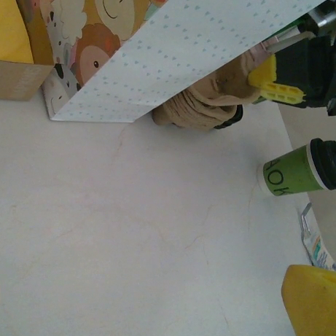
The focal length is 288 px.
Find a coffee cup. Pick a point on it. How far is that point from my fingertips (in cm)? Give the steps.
Where the fingertips would meet: at (139, 280), depth ≈ 9.4 cm
Coffee cup: at (295, 173), depth ≈ 47.7 cm
Ahead = object depth - fingertip depth = 47.7 - 9.4 = 38.3 cm
Right of the fingertips ≈ 26.7 cm
Down from the fingertips ≈ -3.7 cm
Straight-line distance = √(ahead² + right² + down²) = √(38.3² + 26.7² + (-3.7)²) = 46.8 cm
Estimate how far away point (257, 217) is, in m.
0.489
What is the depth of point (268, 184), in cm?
52.2
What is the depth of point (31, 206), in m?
0.245
